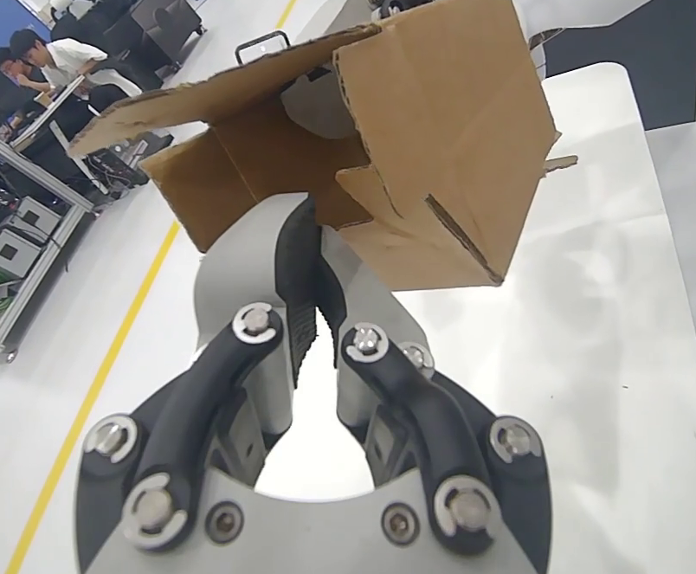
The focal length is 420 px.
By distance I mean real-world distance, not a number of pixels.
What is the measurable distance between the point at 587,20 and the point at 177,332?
1730mm

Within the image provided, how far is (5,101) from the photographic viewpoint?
2.24 meters

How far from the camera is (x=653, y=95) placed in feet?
3.39

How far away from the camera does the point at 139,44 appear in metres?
3.29

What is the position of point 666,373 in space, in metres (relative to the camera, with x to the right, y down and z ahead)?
(0.244, 0.066, 0.335)

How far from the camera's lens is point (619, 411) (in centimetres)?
34.1

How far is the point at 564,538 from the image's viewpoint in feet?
1.06

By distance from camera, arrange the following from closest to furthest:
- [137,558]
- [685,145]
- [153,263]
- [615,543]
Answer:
[137,558] < [615,543] < [685,145] < [153,263]

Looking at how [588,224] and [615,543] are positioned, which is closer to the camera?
[615,543]

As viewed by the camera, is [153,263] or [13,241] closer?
[153,263]

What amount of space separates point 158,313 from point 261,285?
1.95 meters

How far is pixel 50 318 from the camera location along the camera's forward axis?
2.38 m

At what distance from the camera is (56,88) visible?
2472 millimetres

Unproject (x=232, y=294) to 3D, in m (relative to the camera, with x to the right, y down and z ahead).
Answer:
(-0.028, 0.002, 0.098)

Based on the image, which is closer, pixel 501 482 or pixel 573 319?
pixel 501 482

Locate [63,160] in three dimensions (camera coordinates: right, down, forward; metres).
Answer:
(-1.951, -0.850, 2.581)

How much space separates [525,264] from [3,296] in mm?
3011

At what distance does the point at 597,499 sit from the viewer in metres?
0.33

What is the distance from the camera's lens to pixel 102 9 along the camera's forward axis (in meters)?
3.13

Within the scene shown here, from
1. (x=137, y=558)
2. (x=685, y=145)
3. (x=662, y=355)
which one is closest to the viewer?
(x=137, y=558)

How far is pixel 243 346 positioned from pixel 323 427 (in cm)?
40.7

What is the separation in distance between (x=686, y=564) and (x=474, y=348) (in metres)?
0.21

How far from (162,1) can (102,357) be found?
341.3cm
